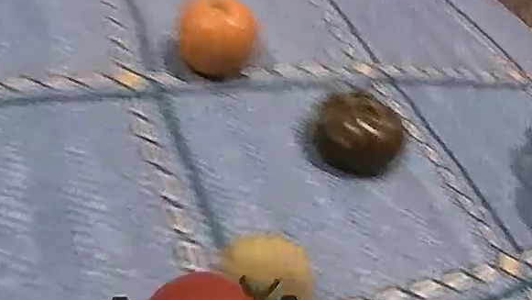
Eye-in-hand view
From the camera's view, which way should the small fruit at [267, 266] not be slid if it is meant to get closer to the dark fruit at [357, 135] sideways: left or right?
[1] right [2] left
2
So that the arms' paths don't cross, which object should the left-hand arm in the image handle, the dark fruit at [357, 135] or the small fruit at [267, 266]?
[1] the dark fruit [2] the small fruit
2
